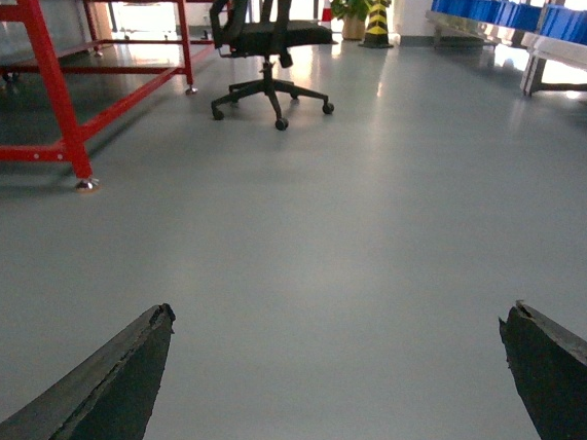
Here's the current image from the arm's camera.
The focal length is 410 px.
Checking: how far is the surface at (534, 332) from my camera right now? 0.086 m
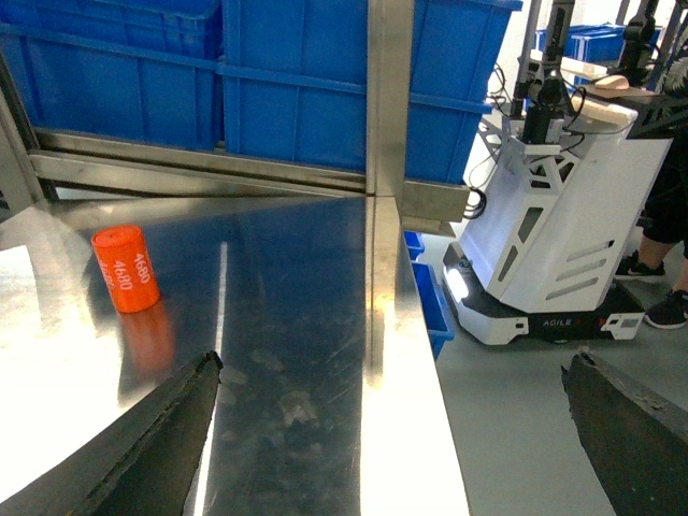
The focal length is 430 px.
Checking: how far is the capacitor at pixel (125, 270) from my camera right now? 0.434 m
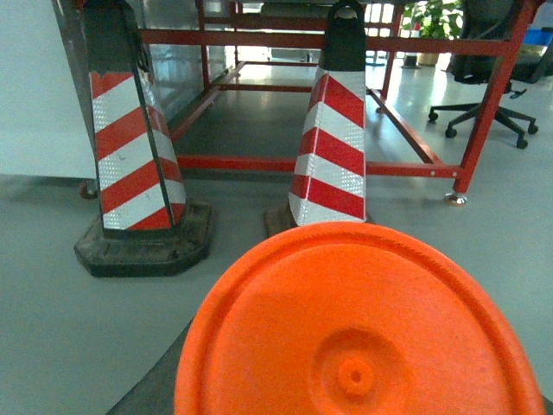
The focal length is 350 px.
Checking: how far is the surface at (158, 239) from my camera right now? 0.966 m
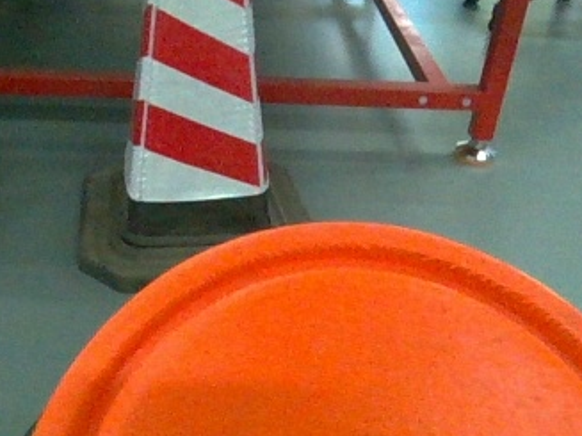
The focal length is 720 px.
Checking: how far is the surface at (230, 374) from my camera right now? 0.084 m
